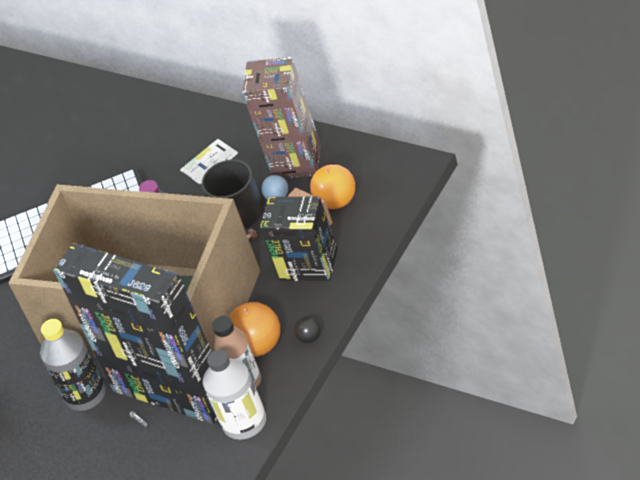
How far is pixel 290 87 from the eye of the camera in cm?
324.0

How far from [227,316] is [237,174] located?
1.256 ft

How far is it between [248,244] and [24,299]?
1.157 ft

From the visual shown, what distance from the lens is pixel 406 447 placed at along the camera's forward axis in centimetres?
414.0

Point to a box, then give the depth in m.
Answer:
[281,117], 3.277 m

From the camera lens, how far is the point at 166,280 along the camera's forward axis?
289.6 centimetres

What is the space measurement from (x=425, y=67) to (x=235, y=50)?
0.401m

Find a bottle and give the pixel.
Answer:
(71, 367)

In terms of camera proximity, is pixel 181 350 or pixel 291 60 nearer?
pixel 181 350

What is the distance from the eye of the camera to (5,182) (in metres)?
3.528

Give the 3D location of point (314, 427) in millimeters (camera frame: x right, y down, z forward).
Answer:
(-11, 381, 4224)

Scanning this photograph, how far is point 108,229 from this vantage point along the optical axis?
3.283m

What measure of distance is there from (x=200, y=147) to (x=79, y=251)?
555mm

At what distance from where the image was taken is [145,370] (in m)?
3.061

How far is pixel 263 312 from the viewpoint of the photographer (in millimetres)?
3116

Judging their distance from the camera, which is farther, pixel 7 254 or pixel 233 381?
pixel 7 254

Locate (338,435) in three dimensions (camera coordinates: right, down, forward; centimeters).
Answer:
(3.7, 39.4, 419.7)

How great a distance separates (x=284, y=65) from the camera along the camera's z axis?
3.259 m

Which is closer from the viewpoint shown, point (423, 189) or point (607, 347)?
point (423, 189)
